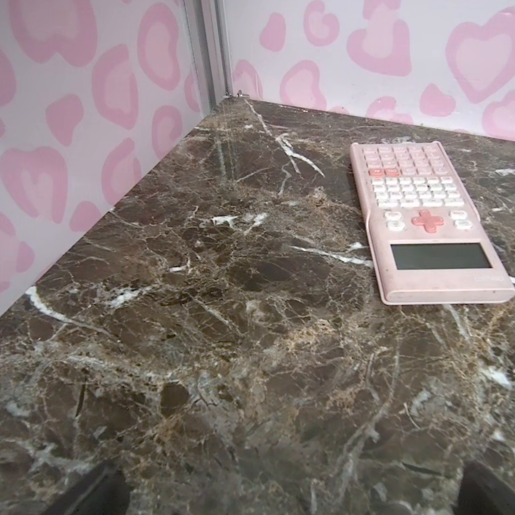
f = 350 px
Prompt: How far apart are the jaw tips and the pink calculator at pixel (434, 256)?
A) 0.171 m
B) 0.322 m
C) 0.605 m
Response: A

